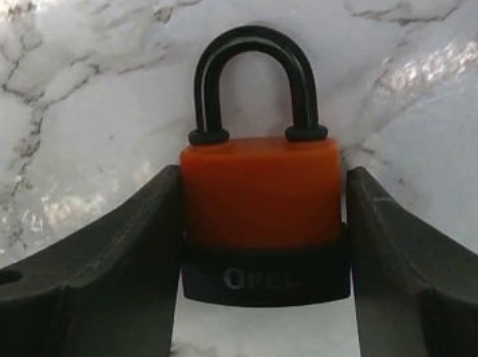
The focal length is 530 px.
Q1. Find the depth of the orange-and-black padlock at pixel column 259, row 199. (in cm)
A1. ~13.5 cm

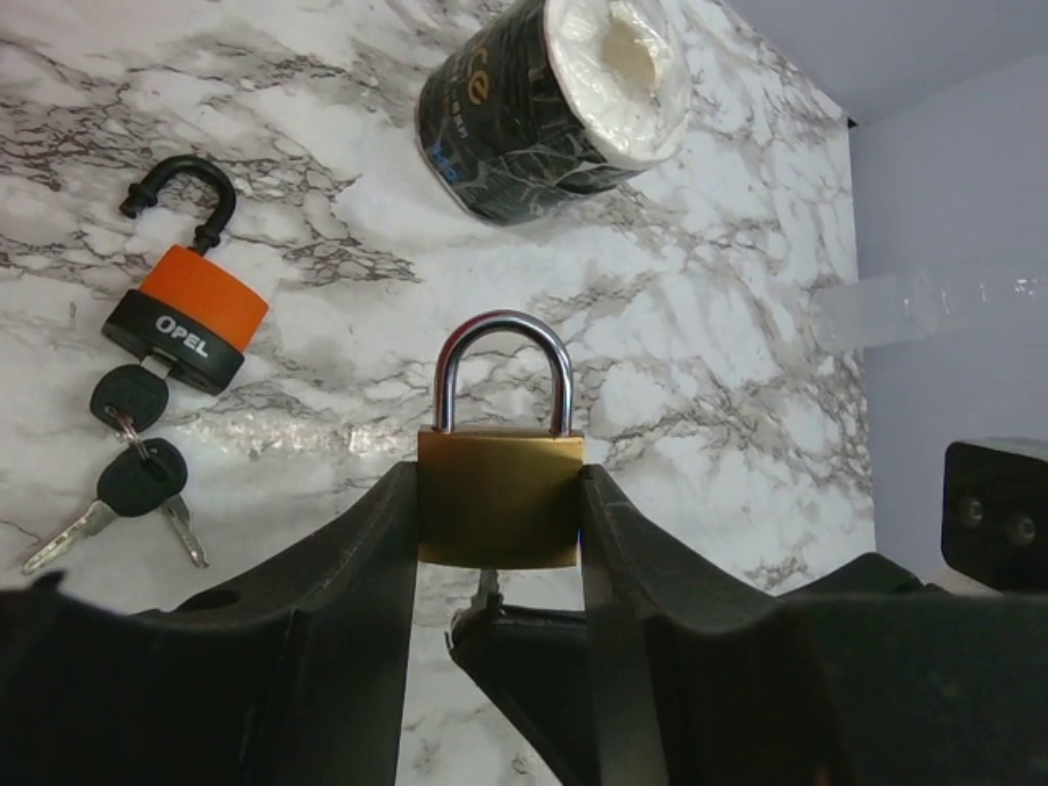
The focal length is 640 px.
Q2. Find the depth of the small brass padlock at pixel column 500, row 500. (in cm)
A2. ~14.1 cm

